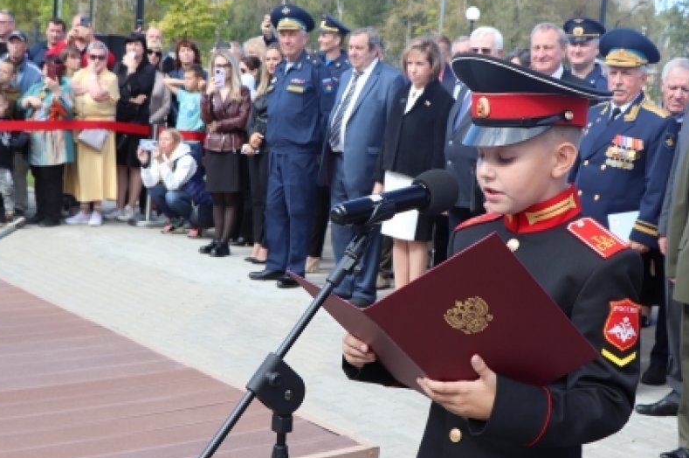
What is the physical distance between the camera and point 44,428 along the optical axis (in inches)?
152

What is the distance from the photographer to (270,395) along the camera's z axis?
224 centimetres

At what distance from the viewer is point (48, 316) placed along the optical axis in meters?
5.69

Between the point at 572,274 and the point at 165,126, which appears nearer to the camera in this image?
the point at 572,274

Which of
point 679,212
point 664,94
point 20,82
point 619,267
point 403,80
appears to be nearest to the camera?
point 619,267

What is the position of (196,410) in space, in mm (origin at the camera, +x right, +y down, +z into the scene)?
(-612, 747, 4231)

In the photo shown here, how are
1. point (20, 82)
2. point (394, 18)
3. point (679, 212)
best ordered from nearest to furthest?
point (679, 212)
point (20, 82)
point (394, 18)

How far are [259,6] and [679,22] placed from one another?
28.0 meters

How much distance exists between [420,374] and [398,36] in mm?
58719

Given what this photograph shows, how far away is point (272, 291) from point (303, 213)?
2.48 feet

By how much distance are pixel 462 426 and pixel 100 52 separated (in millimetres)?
10105

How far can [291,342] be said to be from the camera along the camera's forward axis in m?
2.26

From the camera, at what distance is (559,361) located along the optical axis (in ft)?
6.58

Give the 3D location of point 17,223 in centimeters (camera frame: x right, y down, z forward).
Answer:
(-359, -6, 1125)

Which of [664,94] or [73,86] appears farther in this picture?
[73,86]

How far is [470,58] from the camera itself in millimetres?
2328

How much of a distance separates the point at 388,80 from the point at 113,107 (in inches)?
173

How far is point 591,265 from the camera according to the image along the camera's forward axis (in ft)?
7.23

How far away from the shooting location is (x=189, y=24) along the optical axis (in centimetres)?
3718

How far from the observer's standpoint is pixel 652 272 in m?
6.82

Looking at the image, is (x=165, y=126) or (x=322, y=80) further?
(x=165, y=126)

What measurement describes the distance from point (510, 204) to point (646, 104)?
4625 millimetres

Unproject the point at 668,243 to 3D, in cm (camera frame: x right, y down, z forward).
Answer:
(176, 8, 566)
